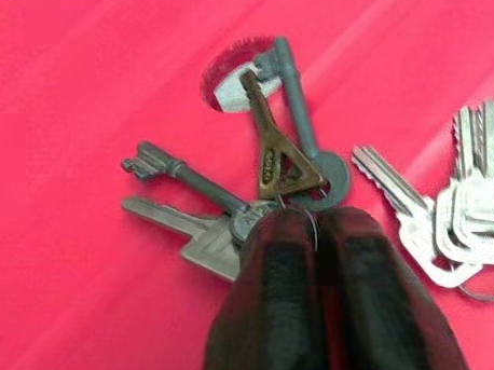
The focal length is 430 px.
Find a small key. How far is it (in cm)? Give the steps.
Position in the image: (413, 207)
Endpoints: (359, 147), (462, 282)
Span in the image = √((462 − 359)² + (282 − 147)²) = 170 px
True span ≈ 4.5 cm
Depth = focal length × true span ÷ span in the image = 430 × 4.5 ÷ 170 = 11.4 cm
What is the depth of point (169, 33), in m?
0.148
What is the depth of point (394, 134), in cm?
12.2
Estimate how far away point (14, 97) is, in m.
0.148
